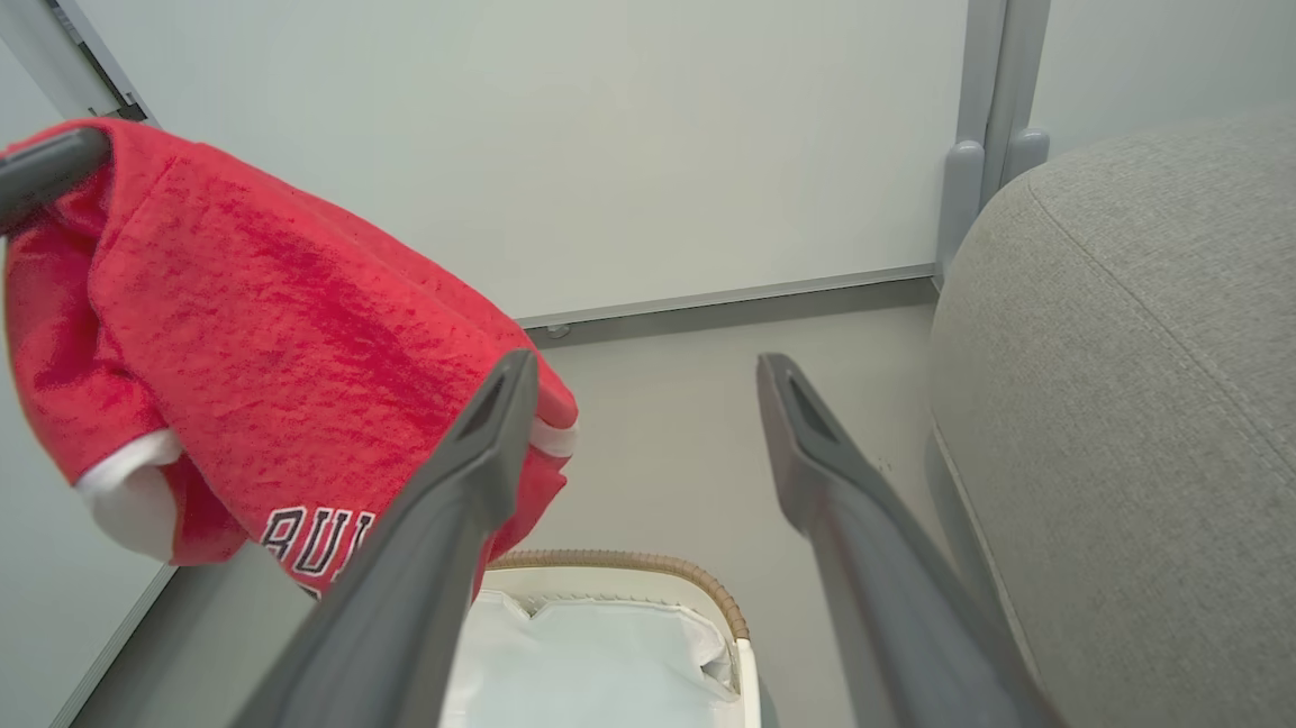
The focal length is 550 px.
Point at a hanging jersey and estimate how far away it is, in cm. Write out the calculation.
Location: (244, 346)
Edge pixels: (98, 524), (303, 192)
Apparent size = √((303 - 98)² + (524 - 192)²) = 390 px
Real size ≈ 11.4 cm
Distance = focal length · real size / apparent size = 550 · 11.4 / 390 = 16.1 cm
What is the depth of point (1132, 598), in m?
0.225
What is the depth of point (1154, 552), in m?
0.216
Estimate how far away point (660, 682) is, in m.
0.422
